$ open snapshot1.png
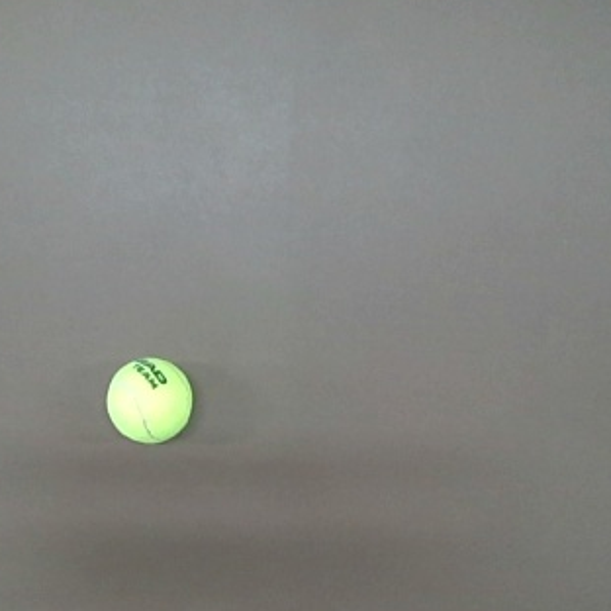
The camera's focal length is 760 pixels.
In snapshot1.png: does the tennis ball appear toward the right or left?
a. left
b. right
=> a
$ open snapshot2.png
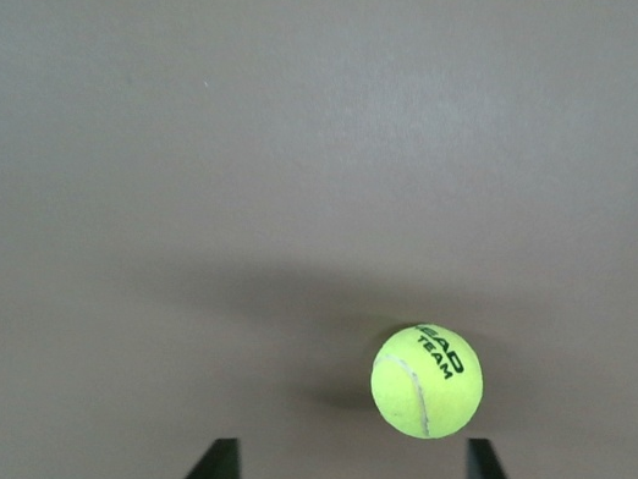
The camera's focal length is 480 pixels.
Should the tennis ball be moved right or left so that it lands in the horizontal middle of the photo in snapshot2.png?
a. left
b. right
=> a
